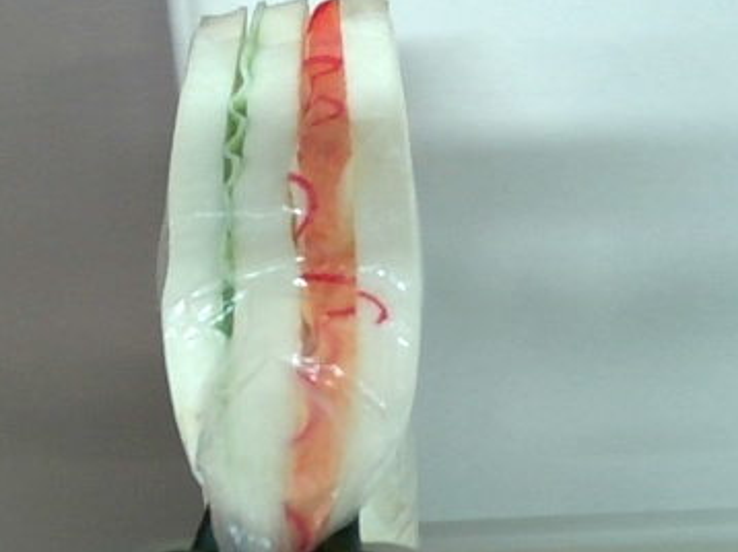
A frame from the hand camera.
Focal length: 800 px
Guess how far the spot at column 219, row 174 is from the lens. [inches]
about 6.2 inches
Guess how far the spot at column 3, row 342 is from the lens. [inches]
about 12.1 inches
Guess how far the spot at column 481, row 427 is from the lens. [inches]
about 12.5 inches
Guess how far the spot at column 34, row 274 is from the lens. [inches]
about 11.7 inches
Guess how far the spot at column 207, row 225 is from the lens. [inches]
about 6.0 inches
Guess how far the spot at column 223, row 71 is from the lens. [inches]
about 6.8 inches
